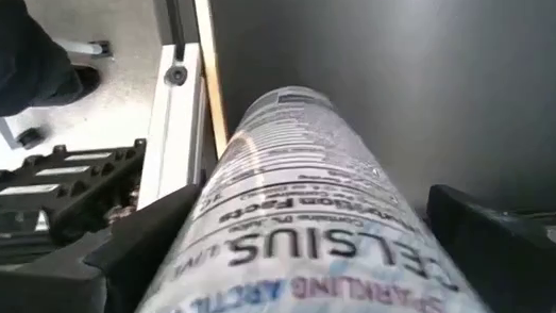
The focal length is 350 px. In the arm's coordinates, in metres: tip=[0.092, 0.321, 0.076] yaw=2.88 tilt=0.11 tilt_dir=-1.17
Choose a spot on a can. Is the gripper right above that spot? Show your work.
Can: pixel (307, 252)
Going straight down, the gripper lands at: (314, 135)
Offset right in the picture ≈ -0.004 m
Offset up in the picture ≈ 0.020 m (as if seen from straight overhead; perspective puts the point's pixel below the landing spot)
Picture right, in the arm's axes = (cos(yaw), sin(yaw)) = (cos(2.88), sin(2.88)) = (-0.966, 0.259)
Picture up, in the arm's axes = (-sin(yaw), cos(yaw)) = (-0.259, -0.966)
Move = offset right · picture right + offset up · picture up = -0.004 · (-0.966, 0.259) + 0.020 · (-0.259, -0.966) = (-0.001, -0.020) m
Goal = tip + move = (0.092, 0.321) + (-0.001, -0.020) = (0.091, 0.301) m
Length of the move = √((-0.001)² + (-0.020)²) = 0.02002 m
Lined up (within 0.02 m)? 0.02002 ≥ 0.02, so no
